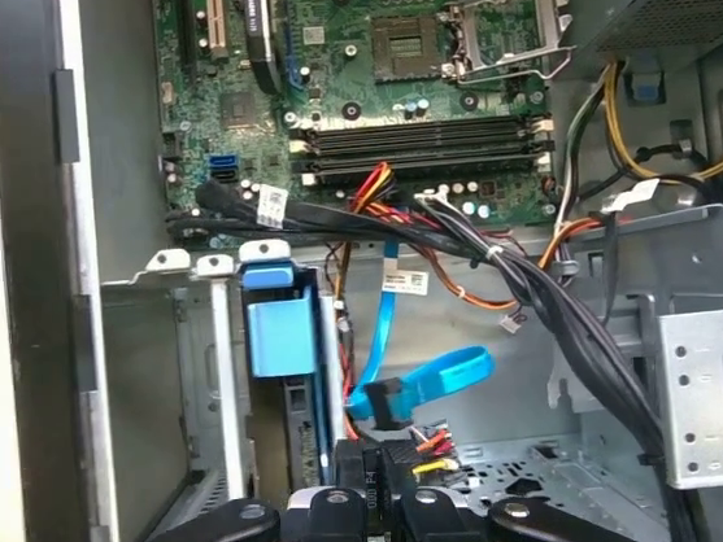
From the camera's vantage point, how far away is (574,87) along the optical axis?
343mm

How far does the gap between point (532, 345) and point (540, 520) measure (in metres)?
0.25

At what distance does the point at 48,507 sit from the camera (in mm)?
159

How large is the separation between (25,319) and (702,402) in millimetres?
230

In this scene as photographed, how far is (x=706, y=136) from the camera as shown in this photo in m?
0.34

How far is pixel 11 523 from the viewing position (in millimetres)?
328

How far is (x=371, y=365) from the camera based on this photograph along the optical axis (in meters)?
0.28

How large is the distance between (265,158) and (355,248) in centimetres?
8.0

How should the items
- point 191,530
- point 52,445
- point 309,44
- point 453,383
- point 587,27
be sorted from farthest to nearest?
point 309,44 > point 587,27 > point 453,383 > point 52,445 > point 191,530

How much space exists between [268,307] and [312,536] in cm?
9.6

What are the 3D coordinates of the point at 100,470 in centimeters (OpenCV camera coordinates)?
(-8.6, 6.6, 16.6)

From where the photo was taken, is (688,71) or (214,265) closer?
(214,265)

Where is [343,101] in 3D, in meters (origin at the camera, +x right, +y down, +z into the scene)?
(-0.012, -0.108, 0.326)

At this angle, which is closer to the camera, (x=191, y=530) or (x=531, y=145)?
(x=191, y=530)

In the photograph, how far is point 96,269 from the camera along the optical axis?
0.17m

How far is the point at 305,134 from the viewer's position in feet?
1.01

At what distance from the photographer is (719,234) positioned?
0.20 m
